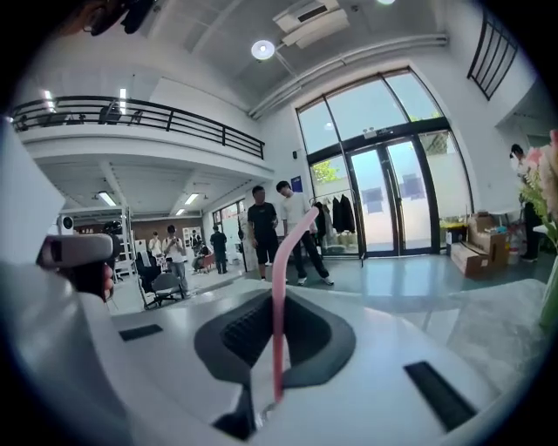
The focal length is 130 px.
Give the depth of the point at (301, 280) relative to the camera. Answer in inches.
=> Looks like 80.1 inches.
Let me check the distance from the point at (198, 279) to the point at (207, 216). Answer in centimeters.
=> roughly 330.3 centimeters
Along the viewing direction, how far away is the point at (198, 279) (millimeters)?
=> The camera is 3218 millimeters from the point at (198, 279).
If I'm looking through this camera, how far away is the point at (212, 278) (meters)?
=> About 3.234 meters from the camera.
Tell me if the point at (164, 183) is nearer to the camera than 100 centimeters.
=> No
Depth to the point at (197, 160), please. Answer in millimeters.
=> Roughly 2069 millimeters.
